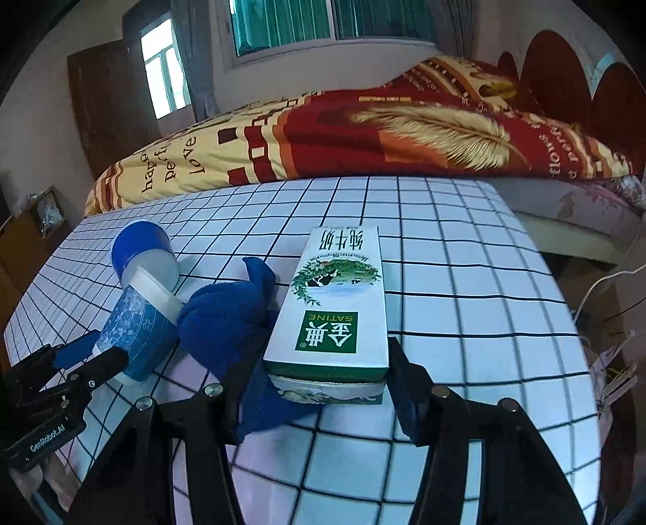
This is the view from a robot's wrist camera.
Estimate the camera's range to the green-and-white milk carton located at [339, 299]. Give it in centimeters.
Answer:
approx. 12.1 cm
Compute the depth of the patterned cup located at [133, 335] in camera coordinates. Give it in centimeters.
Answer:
approx. 13.8 cm
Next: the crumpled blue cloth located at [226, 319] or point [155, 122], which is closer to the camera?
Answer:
the crumpled blue cloth located at [226, 319]
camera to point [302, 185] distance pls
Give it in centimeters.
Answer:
approx. 37.3 cm
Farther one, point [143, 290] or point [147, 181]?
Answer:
point [147, 181]
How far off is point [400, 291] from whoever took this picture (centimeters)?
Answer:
approx. 19.6 cm
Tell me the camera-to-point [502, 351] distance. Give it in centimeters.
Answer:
approx. 13.9 cm
